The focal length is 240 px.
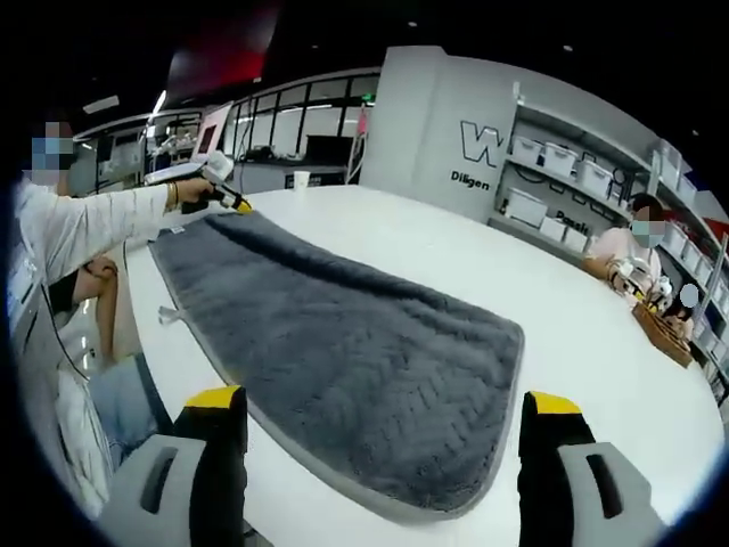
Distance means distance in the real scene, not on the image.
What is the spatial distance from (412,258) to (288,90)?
5.512 metres

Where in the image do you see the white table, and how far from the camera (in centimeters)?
(456, 262), 53.5 centimeters

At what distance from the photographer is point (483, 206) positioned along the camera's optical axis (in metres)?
2.465

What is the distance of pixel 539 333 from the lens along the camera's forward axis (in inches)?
13.36

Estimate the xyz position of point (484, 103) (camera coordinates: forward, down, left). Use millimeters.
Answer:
(1956, -2049, -1218)

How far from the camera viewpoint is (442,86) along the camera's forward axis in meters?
2.063

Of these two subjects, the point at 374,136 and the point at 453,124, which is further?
the point at 374,136

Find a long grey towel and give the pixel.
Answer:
(342,342)

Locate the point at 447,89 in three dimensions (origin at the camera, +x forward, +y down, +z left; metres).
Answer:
(2.066, -2.295, -0.824)

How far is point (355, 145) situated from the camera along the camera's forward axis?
2623 millimetres

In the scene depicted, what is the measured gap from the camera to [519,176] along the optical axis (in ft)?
6.920

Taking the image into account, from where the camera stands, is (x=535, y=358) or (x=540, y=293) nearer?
(x=535, y=358)

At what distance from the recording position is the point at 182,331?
211 millimetres

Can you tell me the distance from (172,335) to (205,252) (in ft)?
0.687

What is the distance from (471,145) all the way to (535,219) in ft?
3.686

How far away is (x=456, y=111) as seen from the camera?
2155mm

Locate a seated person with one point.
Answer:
(623, 253)

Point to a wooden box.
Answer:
(666, 331)

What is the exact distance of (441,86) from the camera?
206.8cm

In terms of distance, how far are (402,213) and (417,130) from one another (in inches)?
87.00

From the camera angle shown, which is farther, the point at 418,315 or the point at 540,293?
the point at 540,293
